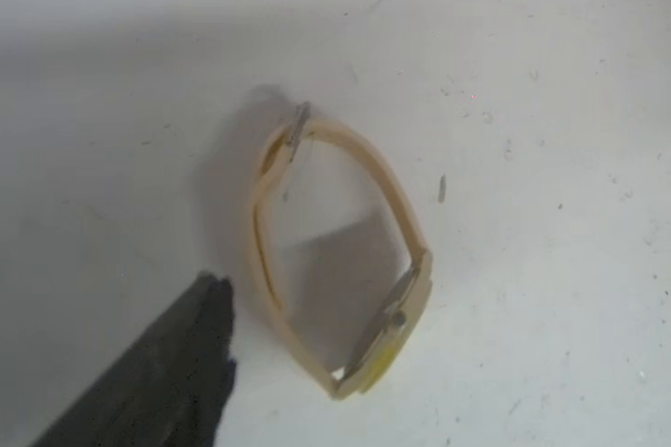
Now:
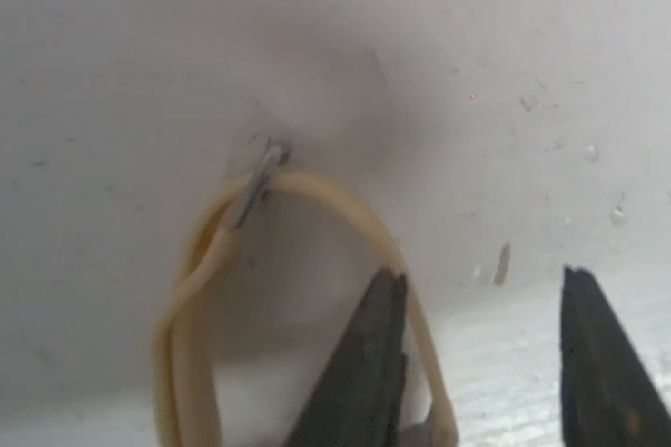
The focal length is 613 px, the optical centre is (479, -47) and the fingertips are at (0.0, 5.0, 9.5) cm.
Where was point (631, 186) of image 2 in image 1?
[513, 136]
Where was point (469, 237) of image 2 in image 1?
[419, 172]
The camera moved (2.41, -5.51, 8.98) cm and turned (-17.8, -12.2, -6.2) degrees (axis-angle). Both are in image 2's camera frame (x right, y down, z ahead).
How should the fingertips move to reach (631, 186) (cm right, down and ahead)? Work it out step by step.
In image 1: (513, 136)
Lens distortion: small
Without the rotation = (513, 136) rotated by (17.8, 12.2, 6.2) degrees = (634, -48)
Disparity in y = -48 − 186 = -234 px
Pixels from centre = -48 − (-47) = -1 px
Depth = (focal length × move down − pixels from centre × move ahead) / disparity = (613 × (-5.51) − (-1) × 8.98) / (-234) = (-3377.63 − (-8.98)) / (-234) = -3368.65 / (-234) = 14.4 cm
Right of the camera ≈ 3.6 cm
Down from the camera ≈ 5.1 cm
Offset = (right, down, depth) − fingertips = (3.6, 5.1, 14.4) − (0.0, 5.0, 9.5) = (3.6, 0.1, 4.9) cm
Between the fingers? no
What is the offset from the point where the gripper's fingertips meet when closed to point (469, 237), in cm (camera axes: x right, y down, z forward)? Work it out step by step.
In image 1: (419, 172)
Lens distortion: small
Without the rotation = (419, 172) rotated by (17.8, 12.2, 6.2) degrees = (539, -28)
Disparity in y = -28 − 237 = -265 px
Pixels from centre = -28 − (-47) = 19 px
Depth = (focal length × move down − pixels from centre × move ahead) / disparity = (613 × (-5.51) − 19 × 8.98) / (-265) = (-3377.63 − 170.62) / (-265) = -3548.25 / (-265) = 13.4 cm
Right of the camera ≈ -0.2 cm
Down from the camera ≈ 5.8 cm
Offset = (right, down, depth) − fingertips = (-0.2, 5.8, 13.4) − (0.0, 5.0, 9.5) = (-0.2, 0.8, 3.9) cm
Between the fingers? no
